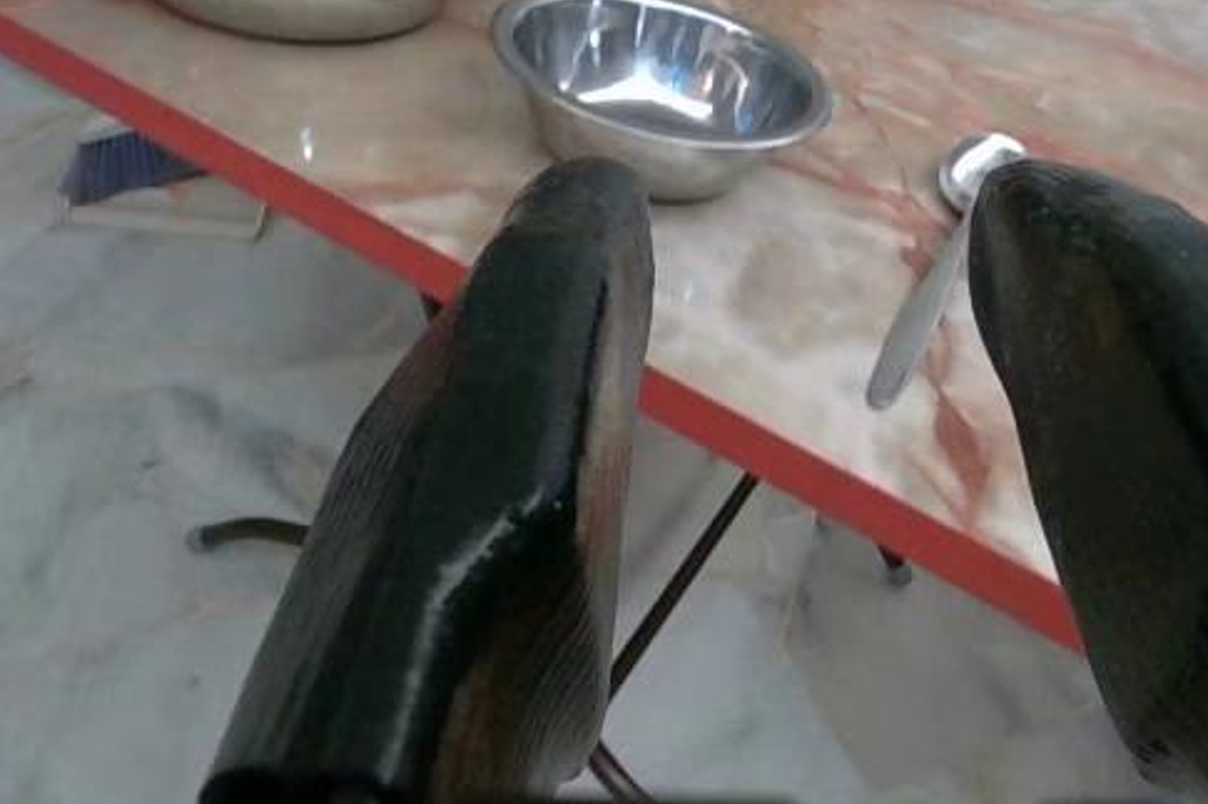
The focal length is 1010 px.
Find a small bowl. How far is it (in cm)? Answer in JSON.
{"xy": [653, 80], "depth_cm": 38.5}
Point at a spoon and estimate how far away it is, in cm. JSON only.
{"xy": [930, 297], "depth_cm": 33.1}
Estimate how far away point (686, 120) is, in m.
0.380
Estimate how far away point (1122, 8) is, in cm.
70.8
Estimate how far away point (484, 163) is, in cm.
34.0
